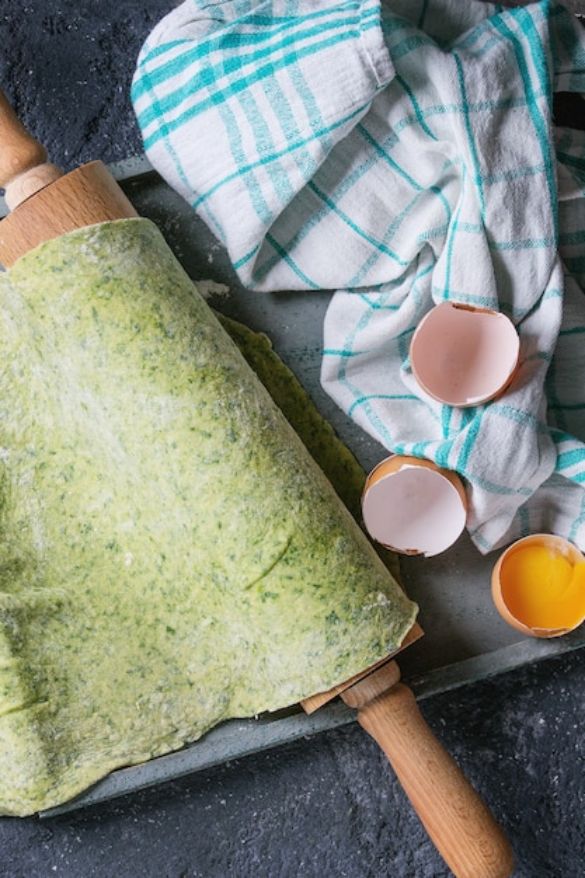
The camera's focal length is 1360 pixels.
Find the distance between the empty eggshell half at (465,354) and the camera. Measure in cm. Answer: 55.3
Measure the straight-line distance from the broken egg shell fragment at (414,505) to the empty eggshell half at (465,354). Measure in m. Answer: 0.065
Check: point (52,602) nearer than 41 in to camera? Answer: yes
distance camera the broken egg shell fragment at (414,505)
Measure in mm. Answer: 561
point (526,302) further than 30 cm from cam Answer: yes
